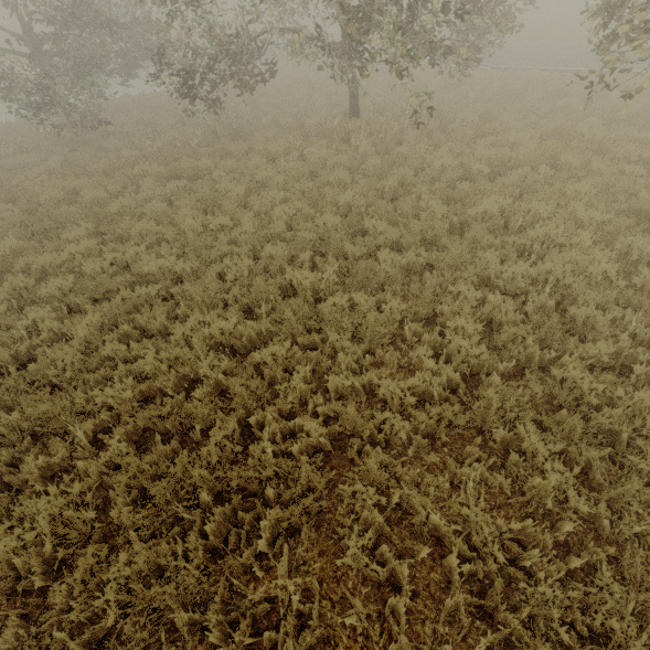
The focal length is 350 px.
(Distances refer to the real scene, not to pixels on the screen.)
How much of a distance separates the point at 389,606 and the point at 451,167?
9714 millimetres

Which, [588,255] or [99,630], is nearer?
[99,630]

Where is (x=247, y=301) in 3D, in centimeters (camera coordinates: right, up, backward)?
(-141, 43, -644)

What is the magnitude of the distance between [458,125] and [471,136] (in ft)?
4.96

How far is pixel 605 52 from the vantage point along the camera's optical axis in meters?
7.83

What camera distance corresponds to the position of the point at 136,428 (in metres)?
4.44

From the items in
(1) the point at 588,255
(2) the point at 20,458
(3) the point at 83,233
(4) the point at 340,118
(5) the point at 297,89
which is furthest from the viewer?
(5) the point at 297,89

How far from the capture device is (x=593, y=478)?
383 centimetres

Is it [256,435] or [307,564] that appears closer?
[307,564]

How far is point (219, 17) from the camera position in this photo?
28.6 feet

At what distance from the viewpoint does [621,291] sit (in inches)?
230

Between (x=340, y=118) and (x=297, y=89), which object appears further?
(x=297, y=89)

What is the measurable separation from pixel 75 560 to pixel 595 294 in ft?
24.7

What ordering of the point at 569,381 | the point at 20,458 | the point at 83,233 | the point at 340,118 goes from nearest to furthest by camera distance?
the point at 569,381
the point at 20,458
the point at 83,233
the point at 340,118

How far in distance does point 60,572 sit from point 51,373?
109 inches

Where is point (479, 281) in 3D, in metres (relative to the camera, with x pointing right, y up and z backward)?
(2.77, 0.78, -6.30)

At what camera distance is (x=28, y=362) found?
20.6ft

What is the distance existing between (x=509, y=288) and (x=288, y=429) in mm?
4472

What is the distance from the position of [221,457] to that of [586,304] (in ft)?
17.7

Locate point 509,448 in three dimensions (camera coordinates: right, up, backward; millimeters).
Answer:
(2058, -1376, -3966)

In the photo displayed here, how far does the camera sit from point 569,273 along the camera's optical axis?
5.63 metres

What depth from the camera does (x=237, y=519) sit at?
3964mm

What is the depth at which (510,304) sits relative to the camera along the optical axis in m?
5.44
